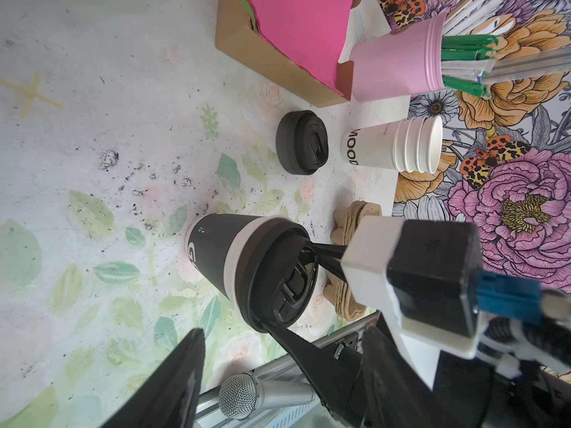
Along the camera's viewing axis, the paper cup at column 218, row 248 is 21 cm out.
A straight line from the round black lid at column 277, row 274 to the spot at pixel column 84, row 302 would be 17 cm long.
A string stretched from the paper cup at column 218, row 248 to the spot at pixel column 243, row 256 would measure 4 cm.
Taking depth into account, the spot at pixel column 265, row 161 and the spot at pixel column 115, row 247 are 20 cm apart.
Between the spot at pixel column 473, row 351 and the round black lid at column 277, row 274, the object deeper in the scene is the round black lid at column 277, row 274.
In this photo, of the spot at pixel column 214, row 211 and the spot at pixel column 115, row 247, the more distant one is the spot at pixel column 214, row 211.
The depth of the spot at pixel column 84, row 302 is 21 cm.
